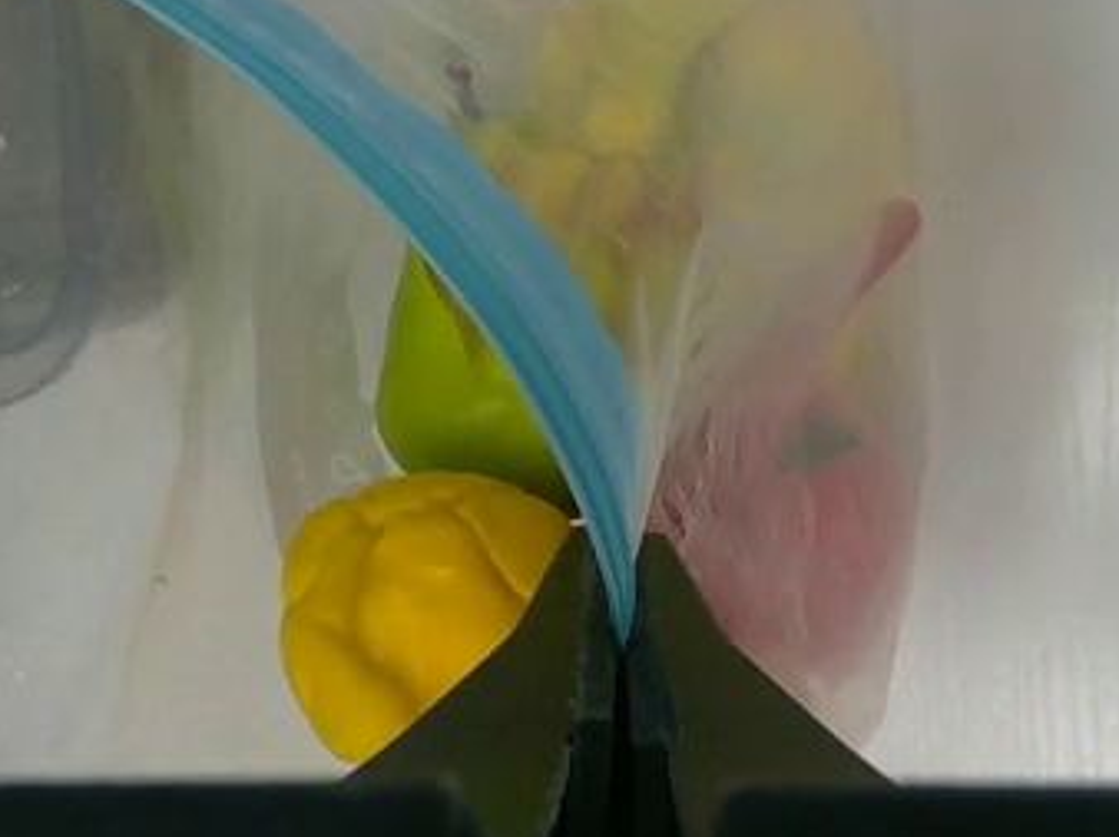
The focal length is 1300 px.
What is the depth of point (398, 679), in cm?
23.4
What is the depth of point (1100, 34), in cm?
33.9
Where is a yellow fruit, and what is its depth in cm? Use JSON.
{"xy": [412, 577], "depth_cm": 23.6}
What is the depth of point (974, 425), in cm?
35.7
